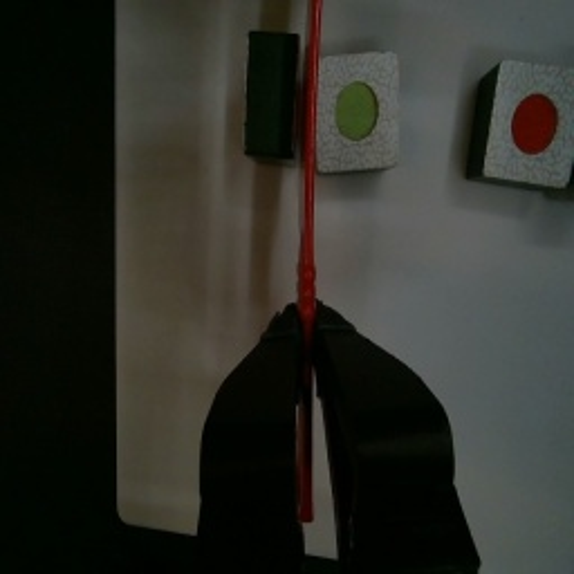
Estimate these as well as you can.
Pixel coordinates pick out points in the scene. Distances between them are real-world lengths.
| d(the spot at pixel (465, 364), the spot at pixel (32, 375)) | 24.9 cm |
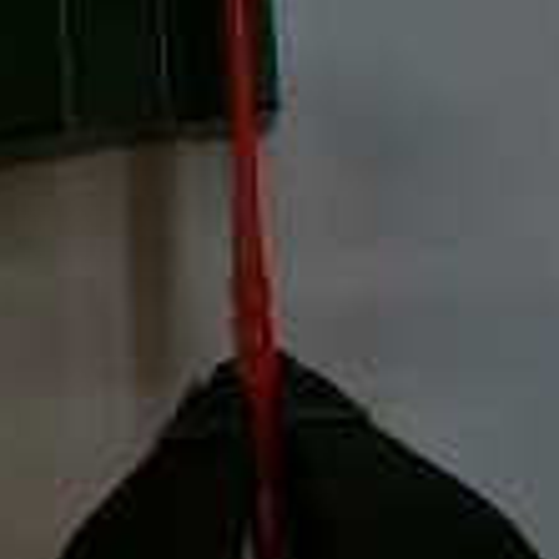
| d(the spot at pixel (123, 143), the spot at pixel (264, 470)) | 9.7 cm |
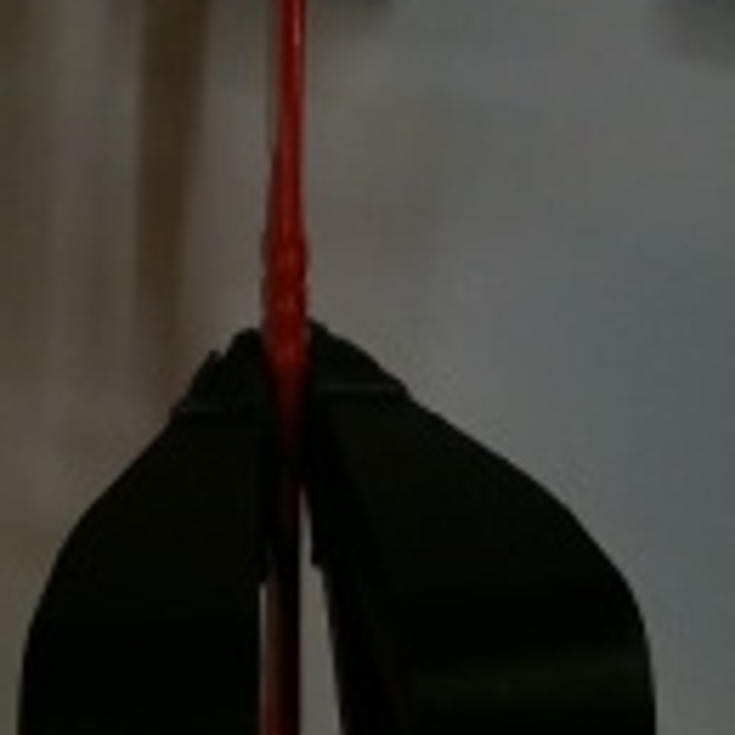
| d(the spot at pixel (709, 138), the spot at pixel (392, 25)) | 7.0 cm |
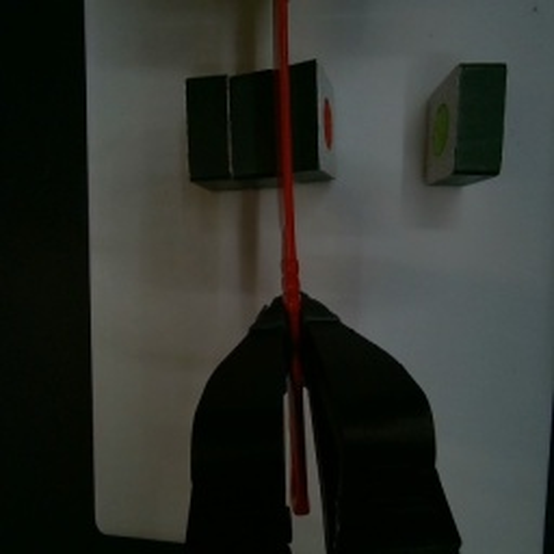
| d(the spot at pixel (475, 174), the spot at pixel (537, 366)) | 10.3 cm |
